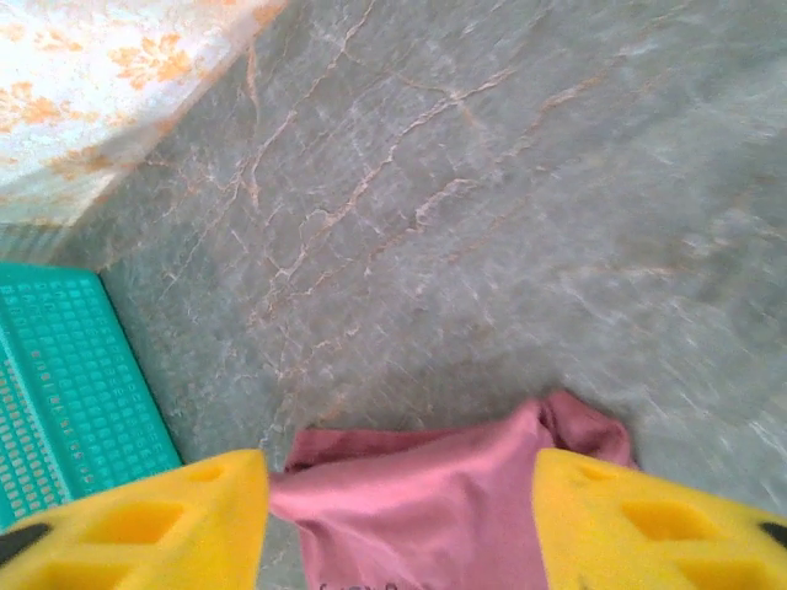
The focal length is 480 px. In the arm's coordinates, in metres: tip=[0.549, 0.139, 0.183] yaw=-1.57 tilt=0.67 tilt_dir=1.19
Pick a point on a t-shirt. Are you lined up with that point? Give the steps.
T-shirt: at (432, 491)
Where the gripper would land if lowered straight down: (607, 306)
Error right in the picture ≈ -0.071 m
Error up in the picture ≈ -0.106 m
Picture right, in the arm's axes = (cos(yaw), sin(yaw)) = (cos(-1.57), sin(-1.57)) = (0.001, -1.000)
Picture up, in the arm's axes = (-sin(yaw), cos(yaw)) = (1.000, 0.001)
Move = error right × picture right + error up × picture up = -0.071 × (0.001, -1.000) + (-0.106) × (1.000, 0.001) = (-0.106, 0.071) m
New position = tip + move = (0.549, 0.139) + (-0.106, 0.071) = (0.443, 0.210) m
Distance to move = √((-0.106)² + 0.071²) = 0.128 m
Lined up (within 0.02 m)? 0.128 ≥ 0.02, so no
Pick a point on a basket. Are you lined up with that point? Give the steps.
Basket: at (68, 395)
Where the gripper would land if lowered straight down: (607, 306)
Error right in the picture ≈ -0.403 m
Error up in the picture ≈ -0.121 m
Picture right, in the arm's axes = (cos(yaw), sin(yaw)) = (cos(-1.57), sin(-1.57)) = (0.001, -1.000)
Picture up, in the arm's axes = (-sin(yaw), cos(yaw)) = (1.000, 0.001)
Move = error right × picture right + error up × picture up = -0.403 × (0.001, -1.000) + (-0.121) × (1.000, 0.001) = (-0.121, 0.403) m
New position = tip + move = (0.549, 0.139) + (-0.121, 0.403) = (0.428, 0.542) m
Distance to move = √((-0.121)² + 0.403²) = 0.421 m
Lined up (within 0.02 m)? 0.421 ≥ 0.02, so no
